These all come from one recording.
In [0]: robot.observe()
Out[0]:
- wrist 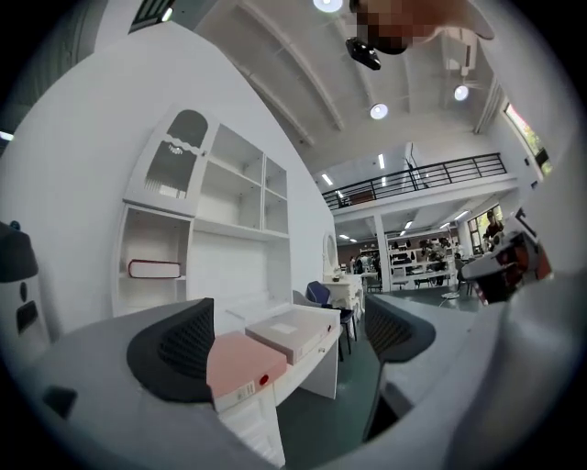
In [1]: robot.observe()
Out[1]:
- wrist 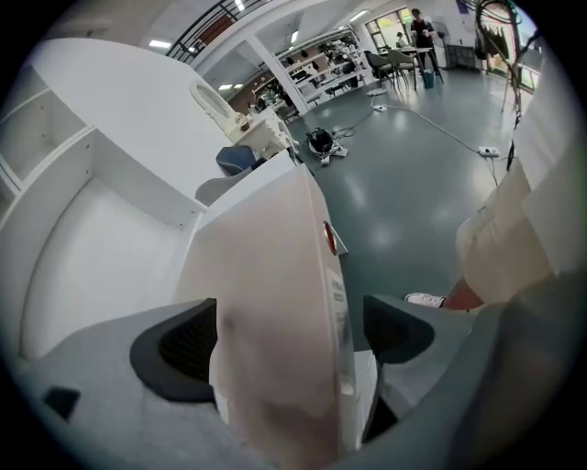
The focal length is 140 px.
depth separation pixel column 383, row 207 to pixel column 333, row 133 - 86 cm.
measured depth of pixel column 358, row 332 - 64 cm.
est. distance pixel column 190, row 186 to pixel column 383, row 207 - 129 cm.
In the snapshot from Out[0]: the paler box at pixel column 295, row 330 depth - 44 cm.
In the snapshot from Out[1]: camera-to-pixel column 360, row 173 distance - 118 cm.
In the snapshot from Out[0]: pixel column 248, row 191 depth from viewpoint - 95 cm.
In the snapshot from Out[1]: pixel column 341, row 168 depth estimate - 134 cm.
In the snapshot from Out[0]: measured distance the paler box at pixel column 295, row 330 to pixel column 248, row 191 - 89 cm.
